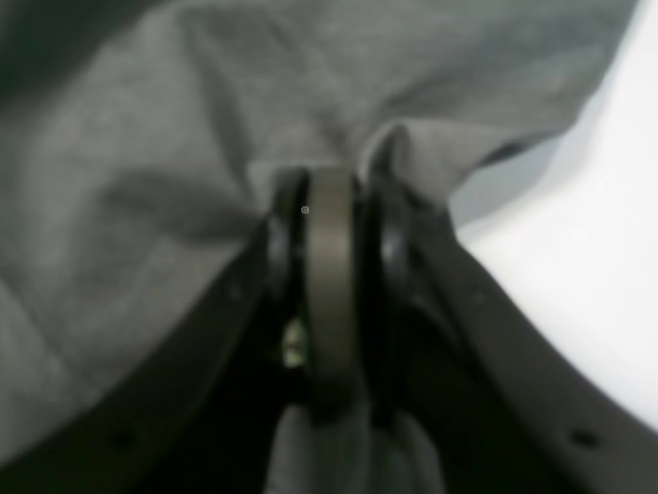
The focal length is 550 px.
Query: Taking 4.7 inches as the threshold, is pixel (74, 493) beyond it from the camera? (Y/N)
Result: N
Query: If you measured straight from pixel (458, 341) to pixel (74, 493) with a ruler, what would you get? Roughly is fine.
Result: Approximately 2 inches
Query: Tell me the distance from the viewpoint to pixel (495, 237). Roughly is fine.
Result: Approximately 5 inches
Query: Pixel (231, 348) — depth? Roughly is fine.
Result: Approximately 3 inches
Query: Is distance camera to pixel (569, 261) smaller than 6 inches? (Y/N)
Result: Y
